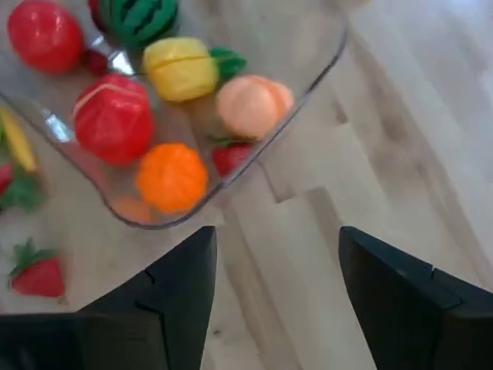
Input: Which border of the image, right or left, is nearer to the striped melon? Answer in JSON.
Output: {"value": "left"}
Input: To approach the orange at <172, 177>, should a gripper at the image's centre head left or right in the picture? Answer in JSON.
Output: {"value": "left"}
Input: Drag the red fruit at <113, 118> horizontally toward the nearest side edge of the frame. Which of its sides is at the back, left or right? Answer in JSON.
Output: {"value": "right"}
